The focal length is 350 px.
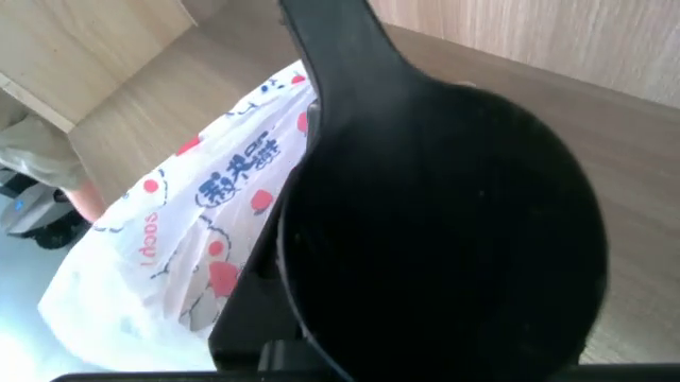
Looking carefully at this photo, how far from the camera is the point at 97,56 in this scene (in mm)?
618

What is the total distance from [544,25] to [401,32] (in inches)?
7.80

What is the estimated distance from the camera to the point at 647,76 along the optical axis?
0.296 m

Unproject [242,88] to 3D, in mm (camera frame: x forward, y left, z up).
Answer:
(548, 151, 162)

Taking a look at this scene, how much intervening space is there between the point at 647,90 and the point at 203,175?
40.7 centimetres

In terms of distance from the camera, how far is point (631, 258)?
283 mm

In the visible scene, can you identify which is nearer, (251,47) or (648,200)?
(648,200)

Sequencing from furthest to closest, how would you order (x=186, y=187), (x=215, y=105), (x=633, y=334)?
(x=215, y=105) > (x=186, y=187) > (x=633, y=334)

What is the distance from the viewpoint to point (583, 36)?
30.9cm

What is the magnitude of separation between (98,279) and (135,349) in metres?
0.069

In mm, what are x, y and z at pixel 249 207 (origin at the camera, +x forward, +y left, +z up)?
(401, 103, -19)

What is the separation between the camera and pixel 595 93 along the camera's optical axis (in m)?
0.351

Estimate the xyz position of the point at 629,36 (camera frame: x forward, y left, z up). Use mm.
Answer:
(284, -239, 127)

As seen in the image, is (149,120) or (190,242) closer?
(190,242)

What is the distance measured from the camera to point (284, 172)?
0.394 metres

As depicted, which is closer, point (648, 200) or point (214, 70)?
point (648, 200)

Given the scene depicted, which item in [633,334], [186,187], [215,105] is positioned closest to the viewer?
[633,334]

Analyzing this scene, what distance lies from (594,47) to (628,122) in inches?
3.44

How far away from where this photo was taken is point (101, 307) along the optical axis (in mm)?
301

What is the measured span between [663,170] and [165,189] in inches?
17.62

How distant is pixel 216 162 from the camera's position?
13.07 inches

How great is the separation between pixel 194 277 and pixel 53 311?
13.1 cm

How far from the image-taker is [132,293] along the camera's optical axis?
330 mm
